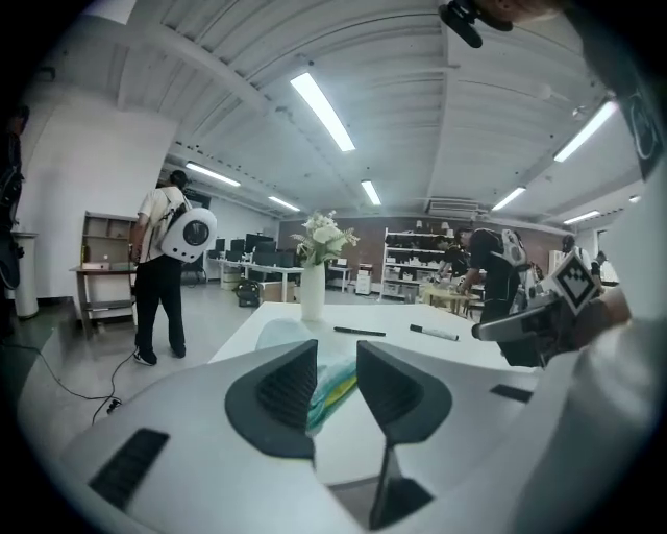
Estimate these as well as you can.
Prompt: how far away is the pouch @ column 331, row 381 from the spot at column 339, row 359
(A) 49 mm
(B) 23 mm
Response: A

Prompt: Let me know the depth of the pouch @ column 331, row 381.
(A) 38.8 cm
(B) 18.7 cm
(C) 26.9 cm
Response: B

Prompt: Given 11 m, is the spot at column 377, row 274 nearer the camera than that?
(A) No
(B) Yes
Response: B

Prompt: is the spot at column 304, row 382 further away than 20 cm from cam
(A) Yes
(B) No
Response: B

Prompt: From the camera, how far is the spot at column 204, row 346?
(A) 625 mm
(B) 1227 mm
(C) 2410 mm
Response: B

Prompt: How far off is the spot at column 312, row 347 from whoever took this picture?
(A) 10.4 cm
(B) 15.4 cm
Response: A

